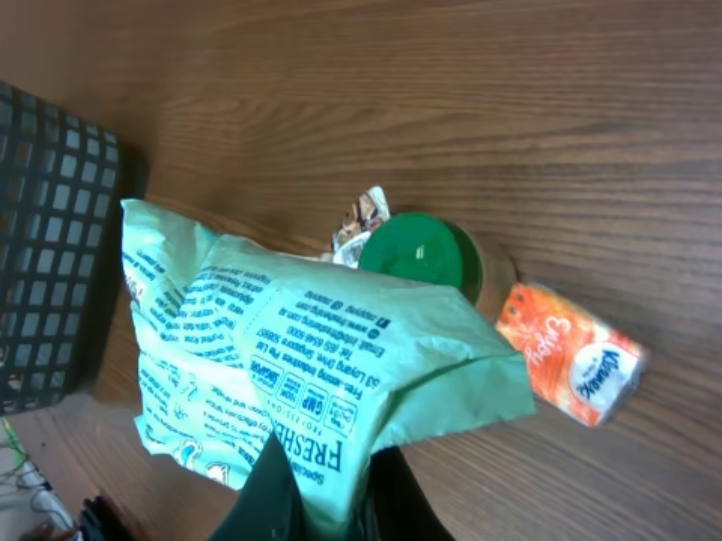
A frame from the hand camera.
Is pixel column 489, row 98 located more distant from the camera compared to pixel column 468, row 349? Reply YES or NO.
YES

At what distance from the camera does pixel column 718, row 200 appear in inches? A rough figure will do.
The camera is 10 inches from pixel column 718, row 200.

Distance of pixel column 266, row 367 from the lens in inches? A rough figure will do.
Approximately 3 inches.

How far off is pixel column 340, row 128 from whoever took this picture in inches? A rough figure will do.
Maybe 17 inches.

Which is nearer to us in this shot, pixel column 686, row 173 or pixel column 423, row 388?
Should be pixel column 423, row 388.

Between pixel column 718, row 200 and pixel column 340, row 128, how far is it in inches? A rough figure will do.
Estimated: 11 inches.

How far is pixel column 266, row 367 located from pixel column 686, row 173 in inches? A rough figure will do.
Close to 11 inches.

